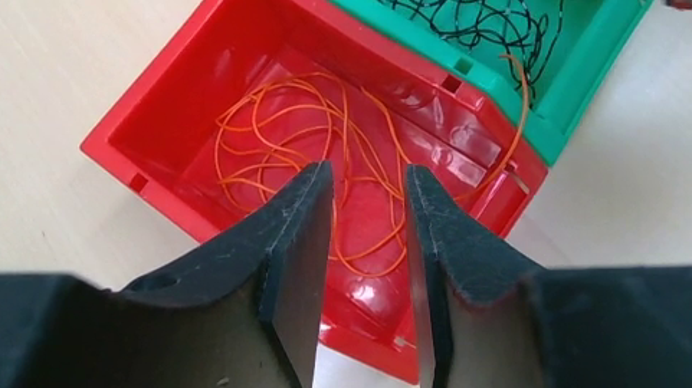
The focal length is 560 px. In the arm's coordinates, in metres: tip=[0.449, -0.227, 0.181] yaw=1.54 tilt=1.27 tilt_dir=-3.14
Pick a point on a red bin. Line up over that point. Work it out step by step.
Red bin: pixel (141, 147)
Going straight down, the gripper lands at: (408, 250)
Offset right in the image ~ -0.124 m
Offset up in the image ~ 0.043 m
Image right, in the arm's axes = (cos(yaw), sin(yaw)) = (cos(1.54), sin(1.54)) = (0.031, 1.000)
Image up, in the arm's axes = (-sin(yaw), cos(yaw)) = (-1.000, 0.031)
Move = offset right * image right + offset up * image up = -0.124 * (0.031, 1.000) + 0.043 * (-1.000, 0.031) = (-0.047, -0.123) m
Target = tip + move = (0.449, -0.227) + (-0.047, -0.123) = (0.402, -0.350) m
Distance to move = sqrt((-0.047)**2 + (-0.123)**2) = 0.132 m
Already lined up (within 0.02 m)? 0.132 >= 0.02, so no
